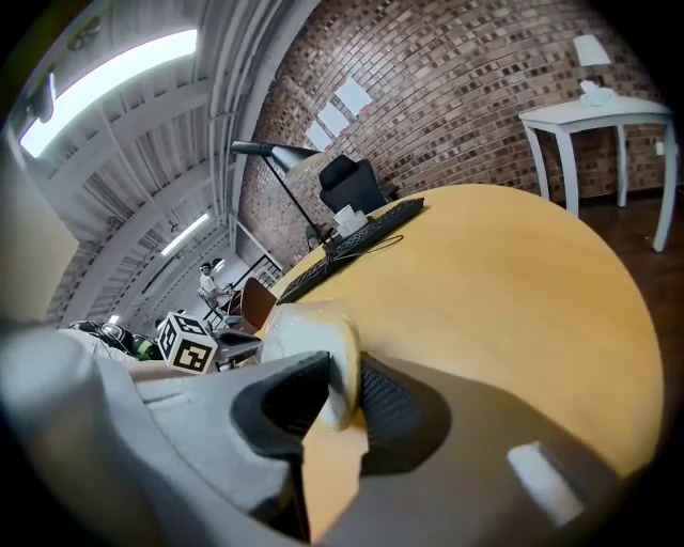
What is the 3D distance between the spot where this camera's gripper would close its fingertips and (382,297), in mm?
121

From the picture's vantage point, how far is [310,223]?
0.560m

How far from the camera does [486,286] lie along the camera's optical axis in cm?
11.9

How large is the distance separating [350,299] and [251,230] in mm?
5056

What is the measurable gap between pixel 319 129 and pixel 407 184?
105.7 centimetres

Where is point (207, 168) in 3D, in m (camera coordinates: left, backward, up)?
(2.403, -2.034, 1.841)

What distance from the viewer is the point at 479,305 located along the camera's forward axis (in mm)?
114

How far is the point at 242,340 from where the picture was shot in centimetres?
30.8

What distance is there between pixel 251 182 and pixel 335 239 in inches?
120.29

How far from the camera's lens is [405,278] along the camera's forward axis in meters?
0.208

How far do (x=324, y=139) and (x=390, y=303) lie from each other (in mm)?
1861

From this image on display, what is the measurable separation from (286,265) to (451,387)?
5005 mm

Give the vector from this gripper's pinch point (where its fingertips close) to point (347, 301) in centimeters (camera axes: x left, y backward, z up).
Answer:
(-1.3, -14.9, 0.6)

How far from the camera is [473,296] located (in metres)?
0.123

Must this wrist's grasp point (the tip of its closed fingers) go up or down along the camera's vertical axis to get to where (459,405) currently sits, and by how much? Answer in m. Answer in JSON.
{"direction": "down", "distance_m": 0.033}

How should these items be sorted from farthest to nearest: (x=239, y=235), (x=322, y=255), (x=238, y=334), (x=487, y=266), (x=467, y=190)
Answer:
(x=239, y=235) > (x=322, y=255) > (x=238, y=334) > (x=467, y=190) > (x=487, y=266)

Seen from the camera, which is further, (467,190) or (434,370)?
(467,190)

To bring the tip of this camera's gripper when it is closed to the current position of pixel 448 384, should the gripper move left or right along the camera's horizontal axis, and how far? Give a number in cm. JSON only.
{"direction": "right", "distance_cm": 8.1}

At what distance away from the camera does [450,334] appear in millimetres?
115

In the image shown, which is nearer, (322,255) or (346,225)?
(346,225)

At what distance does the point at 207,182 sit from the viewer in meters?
2.138

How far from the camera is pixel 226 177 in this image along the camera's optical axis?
2.440m

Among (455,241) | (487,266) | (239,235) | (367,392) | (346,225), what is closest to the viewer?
(367,392)

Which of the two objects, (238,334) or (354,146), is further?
(354,146)

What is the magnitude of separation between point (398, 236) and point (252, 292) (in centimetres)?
46.8

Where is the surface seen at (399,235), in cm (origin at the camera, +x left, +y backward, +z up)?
(-11.3, -31.7, 7.6)

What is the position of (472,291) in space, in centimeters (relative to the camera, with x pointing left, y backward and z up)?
(-12.1, -12.8, -1.8)
